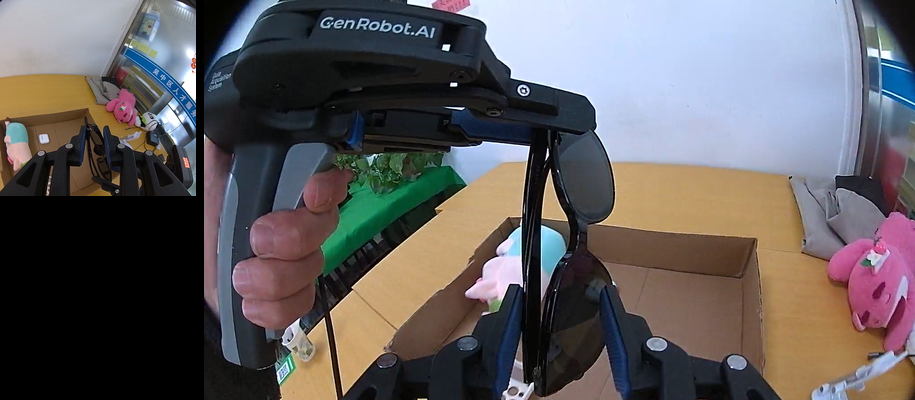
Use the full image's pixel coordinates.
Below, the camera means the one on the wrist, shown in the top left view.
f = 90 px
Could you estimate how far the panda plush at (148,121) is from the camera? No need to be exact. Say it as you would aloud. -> five hundred ninety-two millimetres
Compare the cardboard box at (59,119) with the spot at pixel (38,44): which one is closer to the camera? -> the cardboard box at (59,119)
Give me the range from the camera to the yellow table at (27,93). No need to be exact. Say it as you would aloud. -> four hundred seventy-one millimetres
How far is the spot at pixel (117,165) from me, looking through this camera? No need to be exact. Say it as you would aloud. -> sixty-two millimetres
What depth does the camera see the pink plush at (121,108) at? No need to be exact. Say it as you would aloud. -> five hundred fifty-two millimetres
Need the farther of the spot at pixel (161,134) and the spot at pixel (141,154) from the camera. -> the spot at pixel (161,134)
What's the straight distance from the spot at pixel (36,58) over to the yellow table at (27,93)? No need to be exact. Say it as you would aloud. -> three hundred four millimetres
